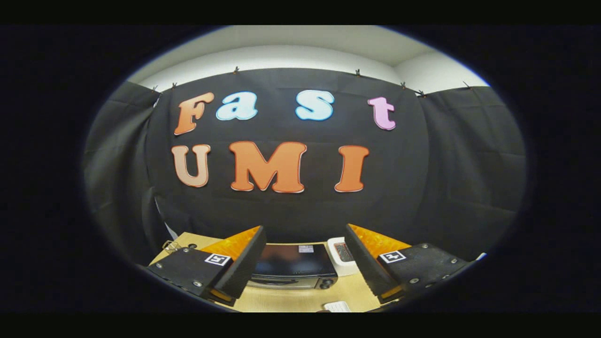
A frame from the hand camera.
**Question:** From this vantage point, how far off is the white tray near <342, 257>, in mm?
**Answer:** Around 517 mm.

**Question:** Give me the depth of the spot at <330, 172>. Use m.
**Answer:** Maybe 0.802 m.

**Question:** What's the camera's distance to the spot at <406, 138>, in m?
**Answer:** Somewhere near 0.814 m.

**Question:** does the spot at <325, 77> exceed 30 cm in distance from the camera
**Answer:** yes

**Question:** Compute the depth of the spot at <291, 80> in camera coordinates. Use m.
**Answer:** It's 0.728 m away.

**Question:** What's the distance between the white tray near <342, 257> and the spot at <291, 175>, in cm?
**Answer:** Best guess: 51.4 cm.

